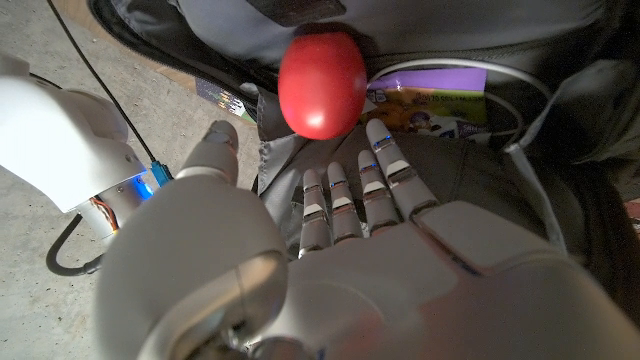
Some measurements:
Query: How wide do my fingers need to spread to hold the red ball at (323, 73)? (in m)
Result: Approximately 0.069 m.
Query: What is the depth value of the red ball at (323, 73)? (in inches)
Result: Approximately 6.3 in.
